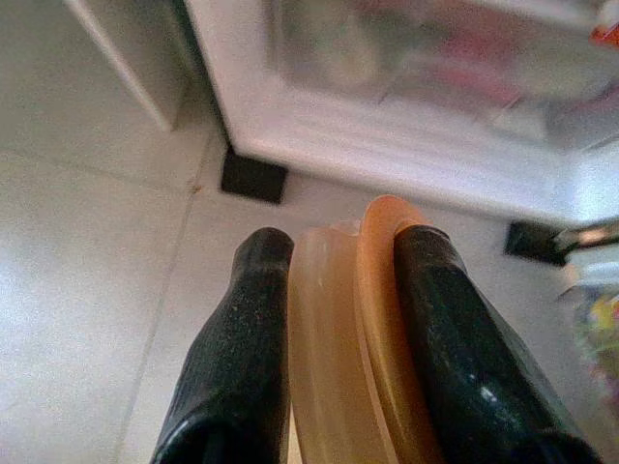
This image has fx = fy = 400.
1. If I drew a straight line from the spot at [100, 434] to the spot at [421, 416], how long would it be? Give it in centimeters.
72.6 cm
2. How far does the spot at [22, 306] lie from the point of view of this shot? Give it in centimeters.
64.4 cm
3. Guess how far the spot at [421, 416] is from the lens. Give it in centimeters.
6.2 cm
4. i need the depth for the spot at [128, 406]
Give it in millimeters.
630 mm
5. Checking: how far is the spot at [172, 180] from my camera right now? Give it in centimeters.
71.6 cm
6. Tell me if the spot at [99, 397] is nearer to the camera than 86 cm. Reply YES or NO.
YES
